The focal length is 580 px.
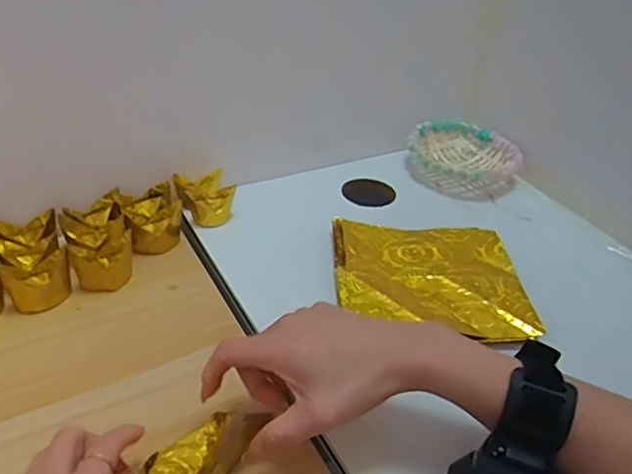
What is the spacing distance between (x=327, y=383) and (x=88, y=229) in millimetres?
310

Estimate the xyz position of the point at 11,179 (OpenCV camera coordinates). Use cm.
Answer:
(-31.4, -6.0, 58.6)

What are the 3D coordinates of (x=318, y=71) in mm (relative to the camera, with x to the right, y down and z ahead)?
(3, -222, 782)

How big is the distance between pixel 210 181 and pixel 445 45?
0.973 feet

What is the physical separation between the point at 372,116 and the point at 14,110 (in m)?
0.429

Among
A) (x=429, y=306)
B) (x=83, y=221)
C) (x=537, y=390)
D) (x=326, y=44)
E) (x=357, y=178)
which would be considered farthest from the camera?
(x=326, y=44)

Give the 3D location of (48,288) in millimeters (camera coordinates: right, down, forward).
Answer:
(-224, 43, 478)

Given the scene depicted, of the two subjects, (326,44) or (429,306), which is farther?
(326,44)

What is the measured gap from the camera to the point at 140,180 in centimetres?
62.1

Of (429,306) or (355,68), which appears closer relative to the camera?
(429,306)

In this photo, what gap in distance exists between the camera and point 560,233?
0.607 m

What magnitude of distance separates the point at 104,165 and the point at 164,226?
0.393ft

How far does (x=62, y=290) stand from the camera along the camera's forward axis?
0.486m

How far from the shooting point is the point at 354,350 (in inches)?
13.76

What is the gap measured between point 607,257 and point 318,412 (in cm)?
38.6

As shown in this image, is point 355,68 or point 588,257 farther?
point 355,68

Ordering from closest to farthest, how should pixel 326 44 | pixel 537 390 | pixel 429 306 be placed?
pixel 537 390 → pixel 429 306 → pixel 326 44

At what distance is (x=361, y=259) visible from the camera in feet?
1.709

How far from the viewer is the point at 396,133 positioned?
30.05 inches

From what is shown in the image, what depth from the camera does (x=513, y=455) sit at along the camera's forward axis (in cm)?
33.9

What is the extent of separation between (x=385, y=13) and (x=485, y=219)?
10.23 inches

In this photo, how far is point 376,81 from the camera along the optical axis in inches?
28.83

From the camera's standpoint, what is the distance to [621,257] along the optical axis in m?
0.580
